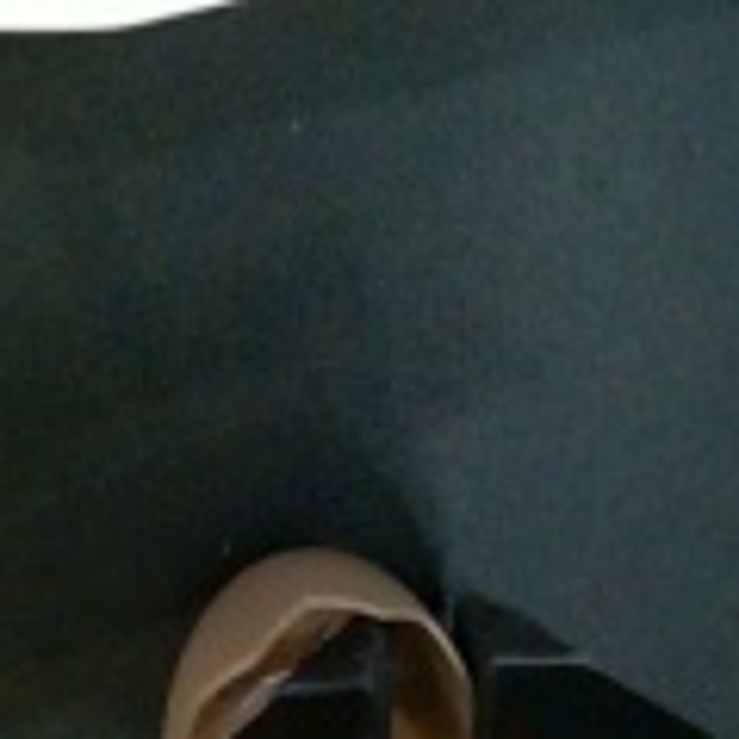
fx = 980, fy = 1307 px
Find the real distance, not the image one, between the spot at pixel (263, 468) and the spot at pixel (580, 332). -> 0.047 m
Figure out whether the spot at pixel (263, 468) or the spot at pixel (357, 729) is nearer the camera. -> the spot at pixel (357, 729)
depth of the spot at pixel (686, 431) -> 0.148 m
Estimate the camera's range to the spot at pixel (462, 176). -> 0.131 m
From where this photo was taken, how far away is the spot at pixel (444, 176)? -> 0.130 m
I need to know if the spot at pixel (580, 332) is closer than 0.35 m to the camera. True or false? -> true
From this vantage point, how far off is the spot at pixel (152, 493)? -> 0.131 m
